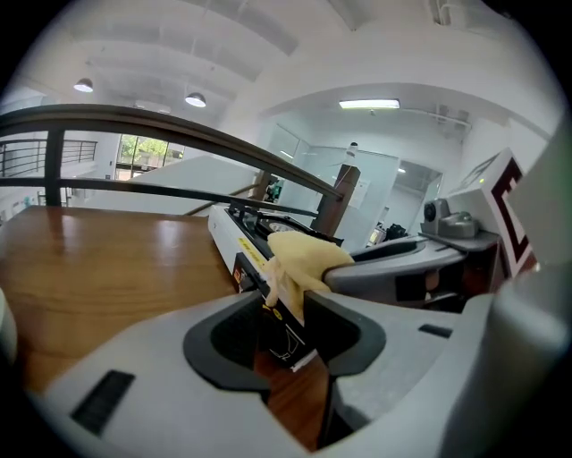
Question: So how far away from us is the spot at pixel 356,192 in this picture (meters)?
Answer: The depth is 2.93 meters.

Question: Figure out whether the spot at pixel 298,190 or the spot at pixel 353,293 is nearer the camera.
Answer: The spot at pixel 353,293 is closer to the camera.

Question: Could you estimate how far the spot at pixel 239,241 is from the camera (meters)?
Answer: It's roughly 0.19 meters from the lens.

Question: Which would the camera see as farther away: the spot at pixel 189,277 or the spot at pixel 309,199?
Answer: The spot at pixel 309,199 is deeper.

